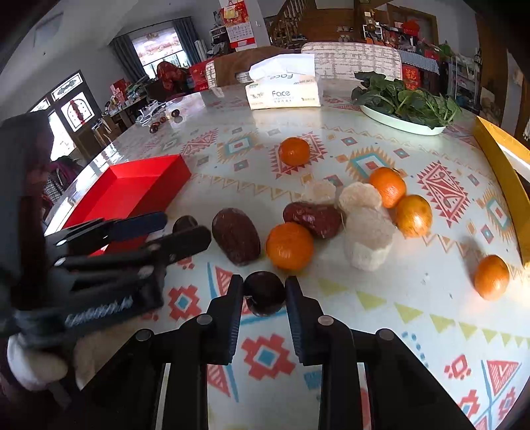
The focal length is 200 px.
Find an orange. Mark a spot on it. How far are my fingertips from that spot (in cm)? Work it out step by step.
Where the fingertips would meet: at (263, 284), depth: about 12.9 cm
Orange: at (290, 242), depth: about 12.8 cm
Ahead = object depth - fingertip depth = 12.8 - 12.9 = -0.1 cm
Right of the fingertips: about 1.7 cm
Down from the fingertips: about -2.8 cm
Distance = sqrt(ahead^2 + right^2 + down^2) = sqrt((-0.1)^2 + 1.7^2 + (-2.8)^2) = 3.3 cm
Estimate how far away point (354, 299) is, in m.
0.12
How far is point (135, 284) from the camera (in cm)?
7.1
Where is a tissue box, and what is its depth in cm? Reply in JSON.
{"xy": [288, 90], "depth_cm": 30.0}
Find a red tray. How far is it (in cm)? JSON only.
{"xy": [133, 189], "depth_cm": 28.2}
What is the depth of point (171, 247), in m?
0.11
